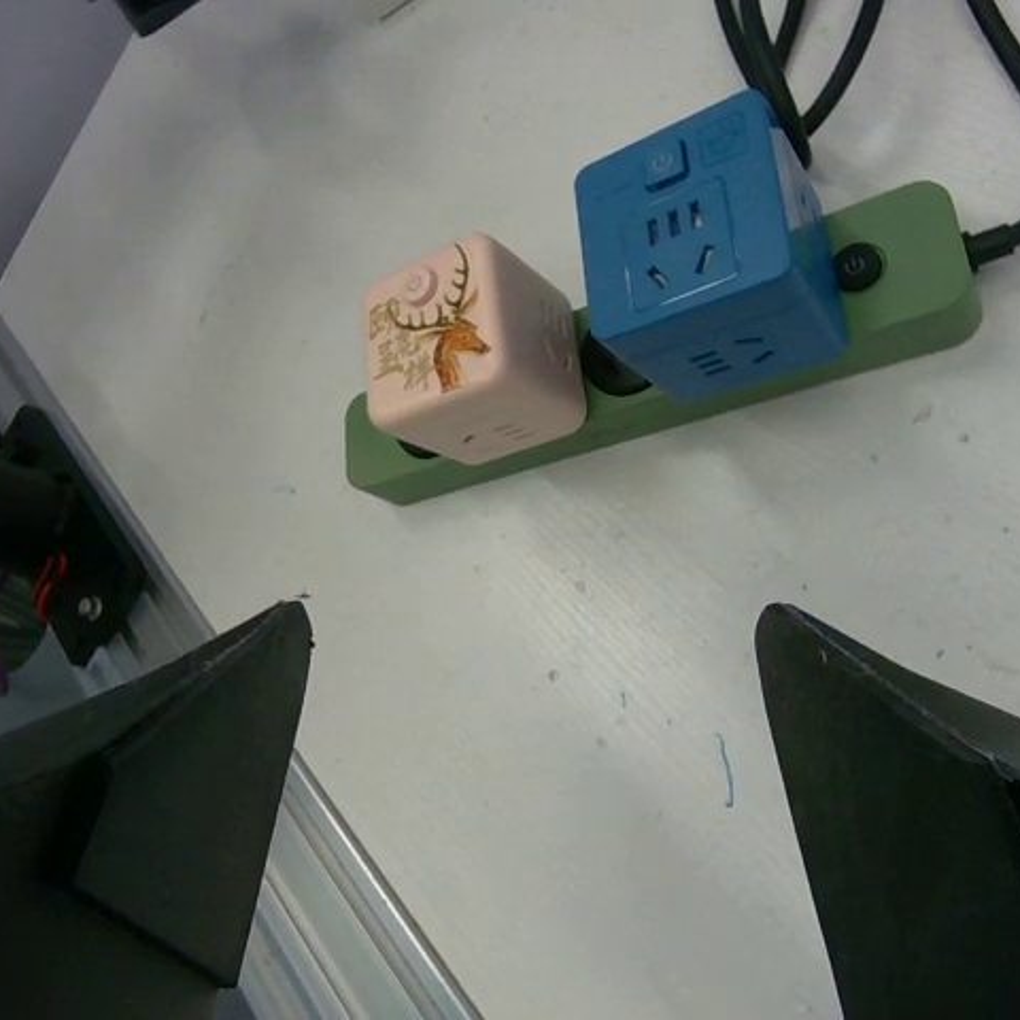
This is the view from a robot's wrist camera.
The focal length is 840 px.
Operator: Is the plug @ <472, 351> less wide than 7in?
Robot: Yes
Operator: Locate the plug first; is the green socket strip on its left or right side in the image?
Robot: right
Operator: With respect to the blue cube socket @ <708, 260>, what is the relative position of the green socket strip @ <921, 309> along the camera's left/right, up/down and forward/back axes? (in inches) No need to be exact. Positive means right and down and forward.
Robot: (3, 0, 1)
